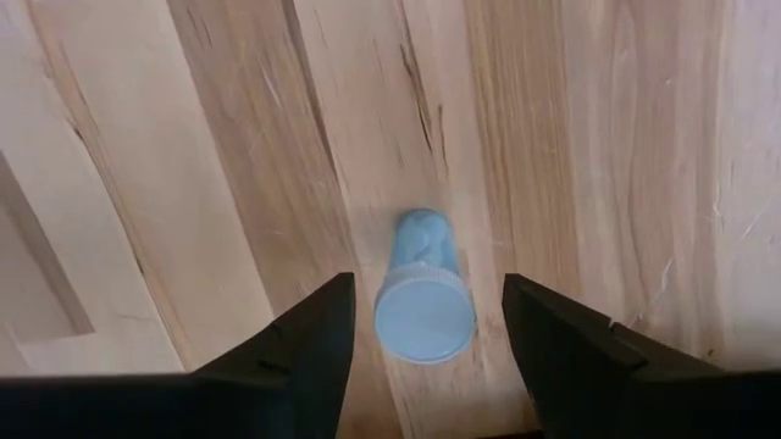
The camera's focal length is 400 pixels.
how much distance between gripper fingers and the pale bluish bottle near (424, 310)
approx. 0.01 meters
